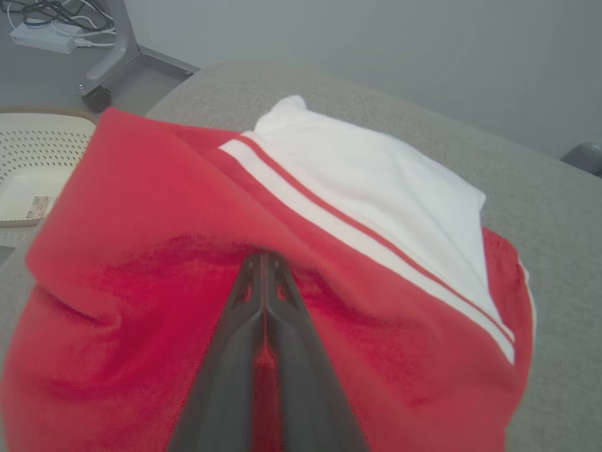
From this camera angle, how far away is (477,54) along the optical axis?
17.61 inches

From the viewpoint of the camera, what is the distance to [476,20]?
0.414 metres

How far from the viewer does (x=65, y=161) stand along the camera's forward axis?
54.7 cm

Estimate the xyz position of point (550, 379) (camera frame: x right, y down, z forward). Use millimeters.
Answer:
(140, 86, 182)

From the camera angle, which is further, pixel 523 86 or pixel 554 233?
pixel 523 86

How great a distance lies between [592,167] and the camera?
518 millimetres

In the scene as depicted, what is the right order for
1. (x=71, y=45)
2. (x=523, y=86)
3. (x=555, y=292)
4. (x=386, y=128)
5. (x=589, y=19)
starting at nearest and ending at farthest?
1. (x=555, y=292)
2. (x=386, y=128)
3. (x=589, y=19)
4. (x=523, y=86)
5. (x=71, y=45)

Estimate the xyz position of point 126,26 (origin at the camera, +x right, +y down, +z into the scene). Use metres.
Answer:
(-0.402, -0.461, 0.652)

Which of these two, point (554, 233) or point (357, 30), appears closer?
point (554, 233)

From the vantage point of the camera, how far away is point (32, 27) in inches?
29.62

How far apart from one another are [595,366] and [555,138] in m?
0.440

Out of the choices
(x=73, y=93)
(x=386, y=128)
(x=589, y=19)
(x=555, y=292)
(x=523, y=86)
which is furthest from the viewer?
(x=73, y=93)

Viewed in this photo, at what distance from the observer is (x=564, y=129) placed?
486 millimetres

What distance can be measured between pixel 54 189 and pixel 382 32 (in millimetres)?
642

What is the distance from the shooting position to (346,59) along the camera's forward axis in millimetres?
529

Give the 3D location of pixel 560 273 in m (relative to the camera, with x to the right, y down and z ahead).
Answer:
(0.174, 0.032, 0.220)

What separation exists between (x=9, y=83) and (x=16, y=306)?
857 mm

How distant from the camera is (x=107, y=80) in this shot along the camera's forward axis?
66.7 cm

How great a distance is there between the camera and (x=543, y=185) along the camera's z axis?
0.266 metres

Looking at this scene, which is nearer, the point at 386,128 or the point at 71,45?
the point at 386,128

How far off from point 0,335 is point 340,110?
0.965 ft

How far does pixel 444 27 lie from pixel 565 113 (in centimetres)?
21.6

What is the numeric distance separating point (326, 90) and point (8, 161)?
0.630m
